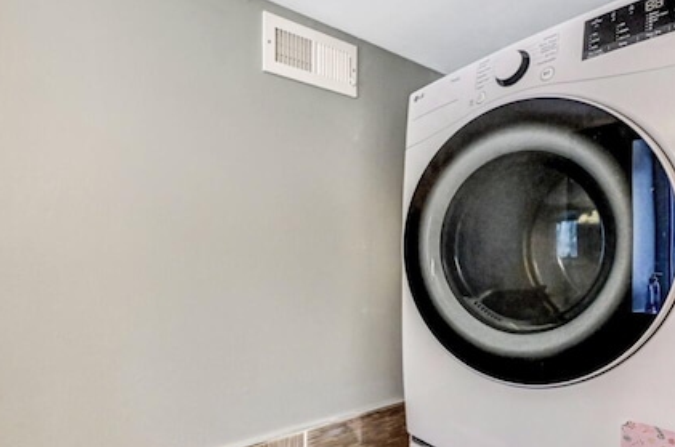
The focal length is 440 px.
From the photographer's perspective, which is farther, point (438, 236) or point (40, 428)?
point (438, 236)

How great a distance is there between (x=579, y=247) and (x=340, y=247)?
63 cm

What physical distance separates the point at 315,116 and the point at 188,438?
90 centimetres

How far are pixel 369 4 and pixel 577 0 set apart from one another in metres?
0.56

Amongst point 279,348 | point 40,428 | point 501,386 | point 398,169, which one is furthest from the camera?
point 398,169

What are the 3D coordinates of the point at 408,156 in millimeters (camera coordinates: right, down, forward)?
(192, -181, 1244)

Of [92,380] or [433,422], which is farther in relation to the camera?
[433,422]

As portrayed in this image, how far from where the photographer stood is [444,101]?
1.15m

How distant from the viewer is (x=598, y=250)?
85 cm

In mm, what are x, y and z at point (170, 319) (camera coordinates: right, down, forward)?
(-378, 220, 974)

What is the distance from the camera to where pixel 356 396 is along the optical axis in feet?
4.29

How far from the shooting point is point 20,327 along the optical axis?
80 centimetres

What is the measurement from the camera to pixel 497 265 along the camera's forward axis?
3.43 ft

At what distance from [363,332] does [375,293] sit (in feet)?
0.42

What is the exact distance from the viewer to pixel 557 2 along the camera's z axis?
1.28 metres

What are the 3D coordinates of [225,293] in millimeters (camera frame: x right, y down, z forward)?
(-276, 175, 1062)

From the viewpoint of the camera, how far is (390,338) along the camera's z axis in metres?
1.41

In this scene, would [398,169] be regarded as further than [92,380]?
Yes

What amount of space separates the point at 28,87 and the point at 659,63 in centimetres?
114

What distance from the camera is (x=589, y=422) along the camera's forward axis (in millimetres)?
815

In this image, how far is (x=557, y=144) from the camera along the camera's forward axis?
89 cm

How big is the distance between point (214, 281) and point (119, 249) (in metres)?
0.22

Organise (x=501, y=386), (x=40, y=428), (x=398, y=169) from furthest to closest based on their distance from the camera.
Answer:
(x=398, y=169) > (x=501, y=386) > (x=40, y=428)
